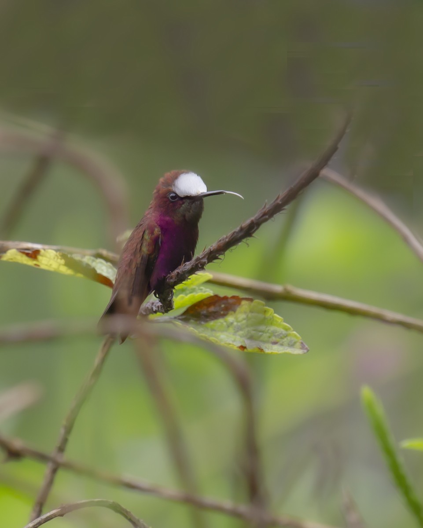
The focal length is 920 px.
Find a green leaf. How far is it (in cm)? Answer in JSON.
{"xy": [241, 325], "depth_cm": 33.0}
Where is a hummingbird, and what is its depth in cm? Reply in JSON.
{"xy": [159, 242], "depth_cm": 36.7}
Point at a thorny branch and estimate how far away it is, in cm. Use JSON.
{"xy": [251, 223], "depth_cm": 27.9}
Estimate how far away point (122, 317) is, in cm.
33.1
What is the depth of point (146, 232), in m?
0.368
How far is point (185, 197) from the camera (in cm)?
36.0
